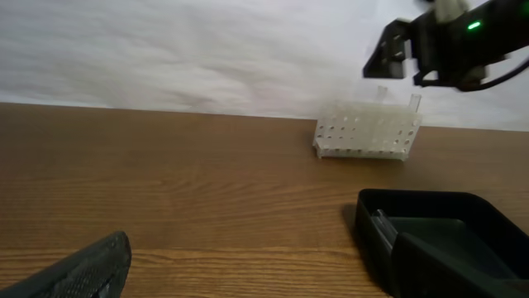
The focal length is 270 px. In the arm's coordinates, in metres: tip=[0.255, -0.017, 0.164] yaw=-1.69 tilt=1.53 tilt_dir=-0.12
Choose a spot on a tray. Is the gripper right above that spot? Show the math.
Tray: at (413, 210)
Where the gripper would land: below the image
Gap right in the image ≈ 0.224 m
Gap up in the image ≈ 0.224 m
Image right, in the arm's axes = (cos(yaw), sin(yaw)) = (cos(-1.69), sin(-1.69)) = (-0.119, -0.993)
Image up, in the arm's axes = (-sin(yaw), cos(yaw)) = (0.993, -0.119)
Move = gap right · image right + gap up · image up = 0.224 · (-0.119, -0.993) + 0.224 · (0.993, -0.119) = (0.196, -0.249) m
Target = tip + move = (0.255, -0.017) + (0.196, -0.249) = (0.451, -0.266) m
Length of the move = √(0.196² + (-0.249)²) = 0.317 m
Lined up (within 0.02 m)? 0.317 ≥ 0.02, so no
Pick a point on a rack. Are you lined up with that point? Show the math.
Rack: at (367, 132)
Where the gripper would land: below the image
Gap right in the image ≈ 0.195 m
Gap up in the image ≈ 0.379 m
Image right, in the arm's axes = (cos(yaw), sin(yaw)) = (cos(-1.69), sin(-1.69)) = (-0.119, -0.993)
Image up, in the arm's axes = (-sin(yaw), cos(yaw)) = (0.993, -0.119)
Move = gap right · image right + gap up · image up = 0.195 · (-0.119, -0.993) + 0.379 · (0.993, -0.119) = (0.353, -0.239) m
Target = tip + move = (0.255, -0.017) + (0.353, -0.239) = (0.608, -0.256) m
Length of the move = √(0.353² + (-0.239)²) = 0.426 m
Lined up (within 0.02 m)? 0.426 ≥ 0.02, so no
